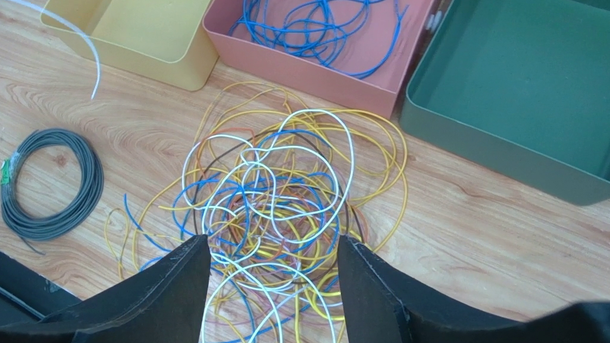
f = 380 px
[request] How should I move, left or right, to get my gripper in line with the green tray at pixel (533,88)?
[reply] right
[request] What's the distance to the green tray at pixel (533,88) from the camera position?
[reply] 0.353 m
[request] You're trying to reach the yellow tray at pixel (139,22). Move left or right?
[reply] left
